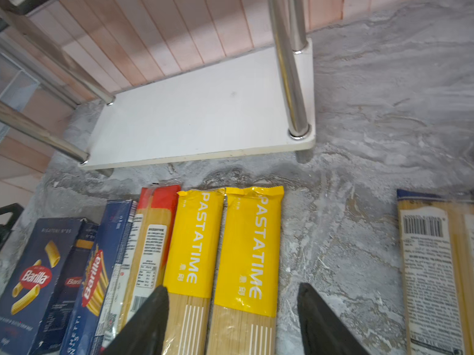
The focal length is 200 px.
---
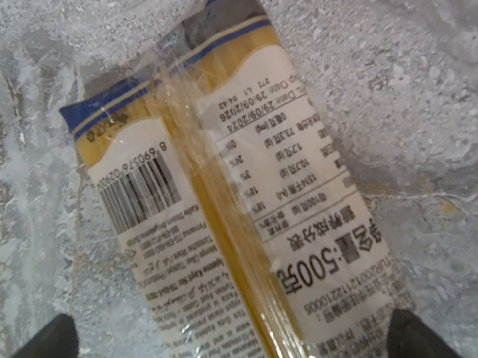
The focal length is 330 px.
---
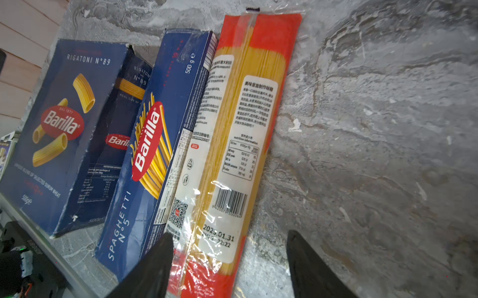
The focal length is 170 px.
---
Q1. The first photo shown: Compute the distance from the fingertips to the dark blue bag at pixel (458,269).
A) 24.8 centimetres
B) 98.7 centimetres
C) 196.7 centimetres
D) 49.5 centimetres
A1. A)

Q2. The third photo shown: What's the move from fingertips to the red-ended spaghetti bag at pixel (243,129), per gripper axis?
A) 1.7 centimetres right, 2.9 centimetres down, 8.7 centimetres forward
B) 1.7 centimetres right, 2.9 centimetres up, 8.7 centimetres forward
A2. B)

